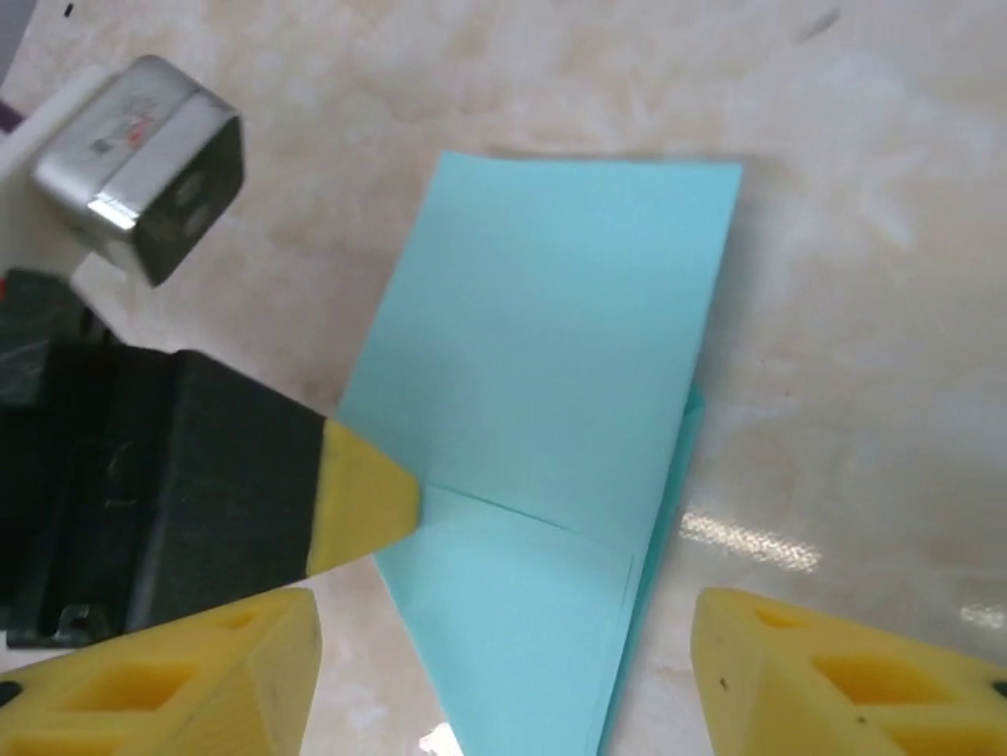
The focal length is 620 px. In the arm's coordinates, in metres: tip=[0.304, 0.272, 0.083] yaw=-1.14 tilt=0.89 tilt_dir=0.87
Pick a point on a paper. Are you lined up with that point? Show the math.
Paper: at (526, 366)
Spot straight below the gripper: (644, 606)
Gap right in the picture ≈ -0.029 m
Gap up in the picture ≈ 0.068 m
Picture right, in the arm's axes = (cos(yaw), sin(yaw)) = (cos(-1.14), sin(-1.14)) = (0.418, -0.909)
Picture up, in the arm's axes = (-sin(yaw), cos(yaw)) = (0.909, 0.418)
Move = gap right × picture right + gap up × picture up = -0.029 × (0.418, -0.909) + 0.068 × (0.909, 0.418) = (0.050, 0.055) m
New position = tip + move = (0.304, 0.272) + (0.050, 0.055) = (0.354, 0.327) m
Distance to move = √(0.050² + 0.055²) = 0.074 m
Lined up (within 0.02 m)? 0.074 ≥ 0.02, so no
